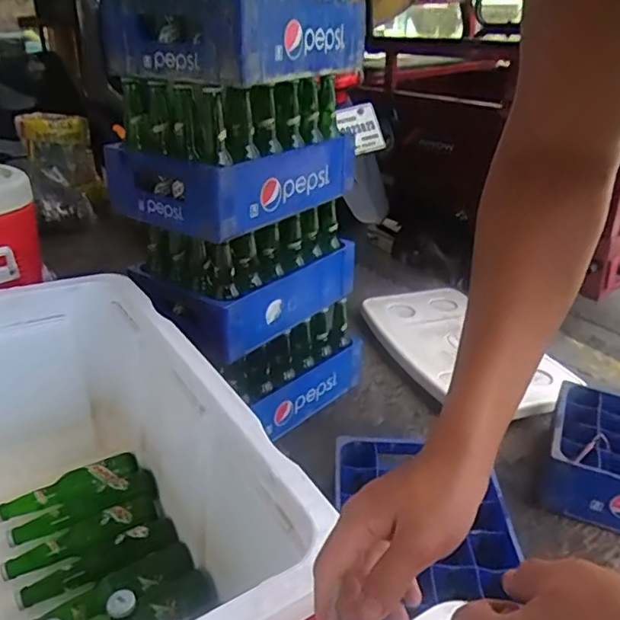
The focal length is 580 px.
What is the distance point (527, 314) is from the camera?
16.06 inches

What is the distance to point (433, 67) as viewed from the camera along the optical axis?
6.635 ft

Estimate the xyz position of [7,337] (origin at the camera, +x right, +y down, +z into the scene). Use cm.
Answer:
(-48.6, 4.3, 92.6)

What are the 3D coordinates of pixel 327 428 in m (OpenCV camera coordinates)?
(0.037, 0.256, 1.247)

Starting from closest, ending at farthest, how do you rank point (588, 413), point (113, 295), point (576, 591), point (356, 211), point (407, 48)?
point (576, 591), point (113, 295), point (588, 413), point (356, 211), point (407, 48)

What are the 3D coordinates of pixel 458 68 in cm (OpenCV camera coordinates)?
(53.5, -86.6, 207.3)

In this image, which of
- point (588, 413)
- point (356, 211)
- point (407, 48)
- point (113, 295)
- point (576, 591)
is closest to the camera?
point (576, 591)

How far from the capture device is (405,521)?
365 mm

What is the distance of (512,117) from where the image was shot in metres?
0.41

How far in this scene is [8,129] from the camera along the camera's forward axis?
242.4cm

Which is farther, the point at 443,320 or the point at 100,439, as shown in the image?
the point at 443,320

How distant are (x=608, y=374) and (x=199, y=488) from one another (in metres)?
1.13

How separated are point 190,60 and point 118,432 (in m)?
0.62

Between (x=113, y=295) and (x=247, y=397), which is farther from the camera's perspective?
(x=247, y=397)

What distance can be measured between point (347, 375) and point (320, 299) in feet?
0.82

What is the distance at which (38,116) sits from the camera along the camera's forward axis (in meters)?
2.42

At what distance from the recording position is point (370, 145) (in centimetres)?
164.7

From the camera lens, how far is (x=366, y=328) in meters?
1.67

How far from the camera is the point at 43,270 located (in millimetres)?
1146

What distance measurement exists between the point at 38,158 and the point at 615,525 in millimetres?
2413

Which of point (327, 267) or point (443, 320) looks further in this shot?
point (443, 320)

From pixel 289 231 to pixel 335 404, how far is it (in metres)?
0.41

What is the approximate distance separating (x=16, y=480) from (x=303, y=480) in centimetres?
67.0
